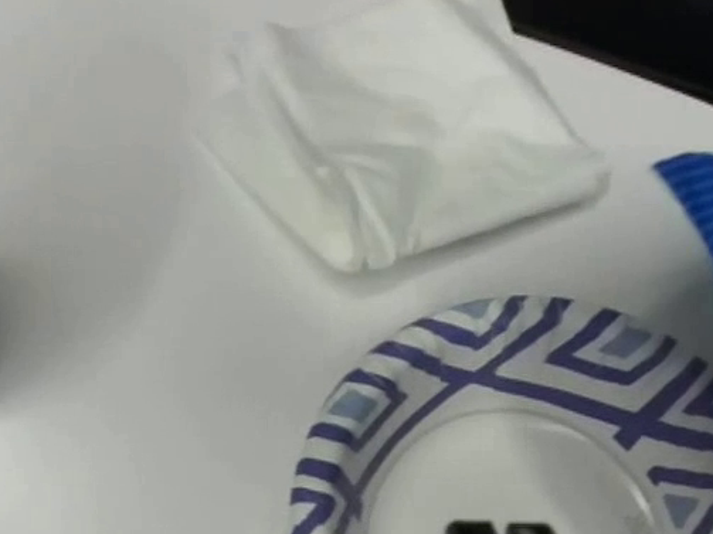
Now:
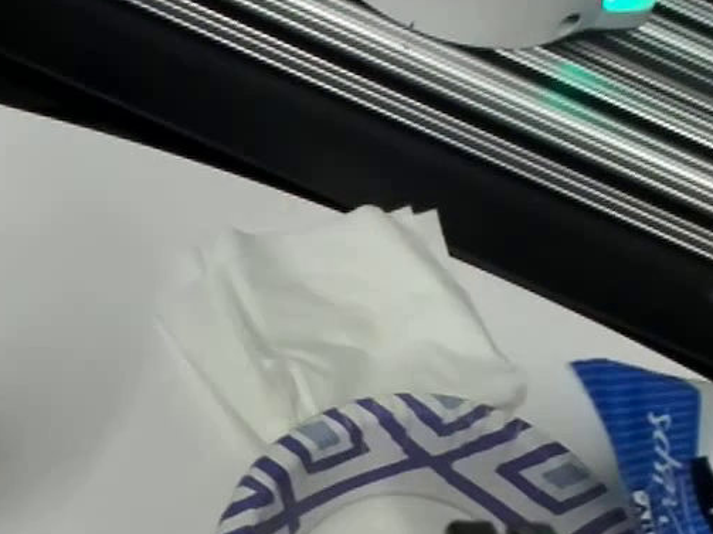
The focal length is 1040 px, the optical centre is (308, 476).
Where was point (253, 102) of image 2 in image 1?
out of view
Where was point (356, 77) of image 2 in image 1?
out of view
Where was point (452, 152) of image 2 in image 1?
out of view
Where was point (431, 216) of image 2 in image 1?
out of view
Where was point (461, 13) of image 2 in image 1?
out of view
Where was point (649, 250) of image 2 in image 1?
out of view
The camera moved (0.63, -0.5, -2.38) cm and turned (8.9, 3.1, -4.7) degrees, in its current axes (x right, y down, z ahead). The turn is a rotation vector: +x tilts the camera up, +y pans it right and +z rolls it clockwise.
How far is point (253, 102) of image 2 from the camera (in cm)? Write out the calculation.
Same point in image 1: out of view, so can't triangulate
Estimated depth ≈ 44.9 cm
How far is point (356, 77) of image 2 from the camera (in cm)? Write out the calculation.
Same point in image 1: out of view, so can't triangulate
Estimated depth ≈ 44.7 cm
